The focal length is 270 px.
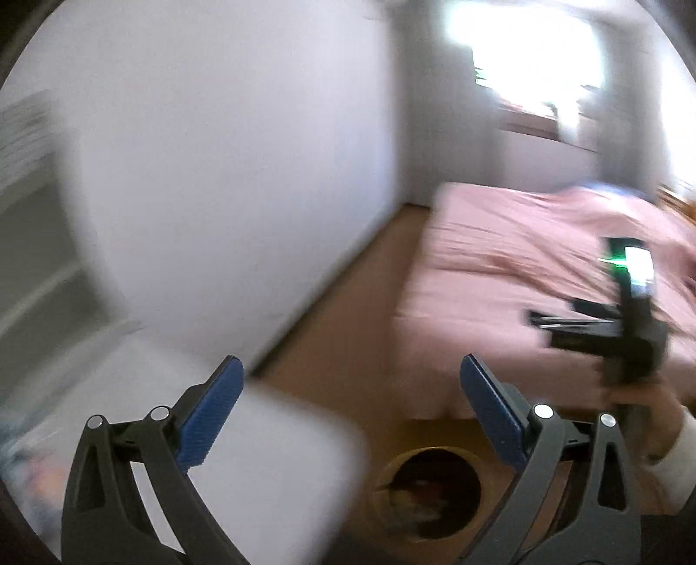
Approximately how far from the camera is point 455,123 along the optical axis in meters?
2.002

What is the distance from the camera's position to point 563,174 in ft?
5.599

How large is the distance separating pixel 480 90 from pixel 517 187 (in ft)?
3.246

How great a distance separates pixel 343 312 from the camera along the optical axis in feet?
4.493

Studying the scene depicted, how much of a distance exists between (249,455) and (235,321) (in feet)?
2.506

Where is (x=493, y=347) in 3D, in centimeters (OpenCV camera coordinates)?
(33.2, 14.4, 53.6)

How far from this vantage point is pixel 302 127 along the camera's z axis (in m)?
0.940

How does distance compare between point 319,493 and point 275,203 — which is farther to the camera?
point 275,203

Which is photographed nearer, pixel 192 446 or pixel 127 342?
pixel 192 446

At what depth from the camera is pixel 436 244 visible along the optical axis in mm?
937

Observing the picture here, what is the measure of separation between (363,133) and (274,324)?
1.212 m

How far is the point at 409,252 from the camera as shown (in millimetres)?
1883

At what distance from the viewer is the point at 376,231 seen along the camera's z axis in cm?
200.4

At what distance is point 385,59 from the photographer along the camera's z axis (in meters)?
1.433

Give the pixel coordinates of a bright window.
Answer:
(535,52)

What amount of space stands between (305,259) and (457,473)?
1037 mm

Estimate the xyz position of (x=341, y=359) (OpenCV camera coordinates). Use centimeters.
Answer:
(-3.1, 31.3, 109.9)

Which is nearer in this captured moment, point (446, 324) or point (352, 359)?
point (446, 324)
